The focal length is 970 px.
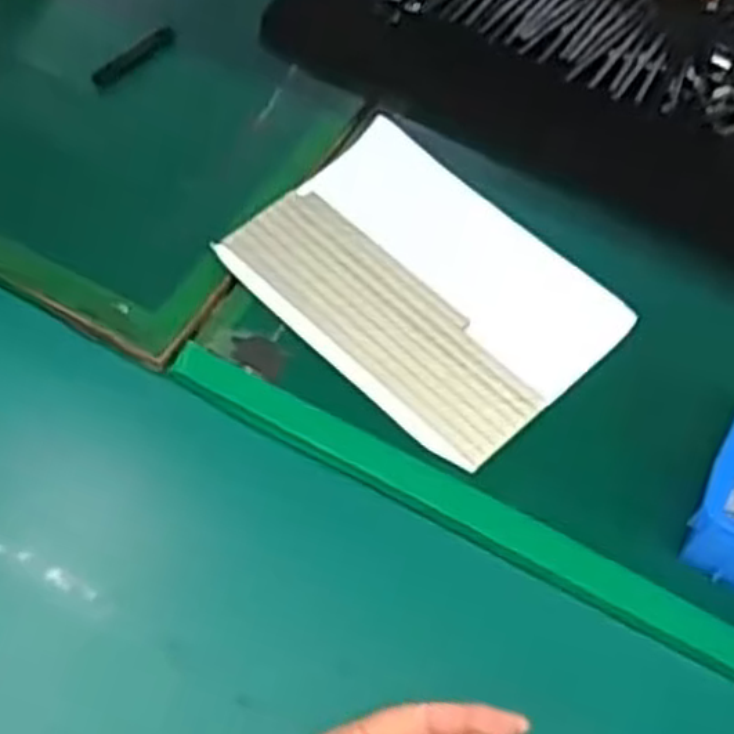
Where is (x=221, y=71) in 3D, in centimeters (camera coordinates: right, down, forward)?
(-9.7, -18.3, 66.1)

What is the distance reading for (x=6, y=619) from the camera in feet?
1.695

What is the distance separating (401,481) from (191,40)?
1.084ft

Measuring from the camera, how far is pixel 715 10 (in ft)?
2.294

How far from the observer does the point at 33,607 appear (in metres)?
0.528

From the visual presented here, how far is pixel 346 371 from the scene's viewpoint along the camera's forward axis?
1.773 feet

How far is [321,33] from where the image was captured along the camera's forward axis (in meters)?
0.672

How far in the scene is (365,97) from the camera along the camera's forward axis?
648mm

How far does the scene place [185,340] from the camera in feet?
1.765

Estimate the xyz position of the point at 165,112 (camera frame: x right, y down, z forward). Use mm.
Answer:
(-129, -154, 634)

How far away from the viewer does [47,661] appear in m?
0.516

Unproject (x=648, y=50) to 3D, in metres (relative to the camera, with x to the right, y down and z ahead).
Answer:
(0.165, -0.183, 0.658)

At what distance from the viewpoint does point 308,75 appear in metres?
0.657
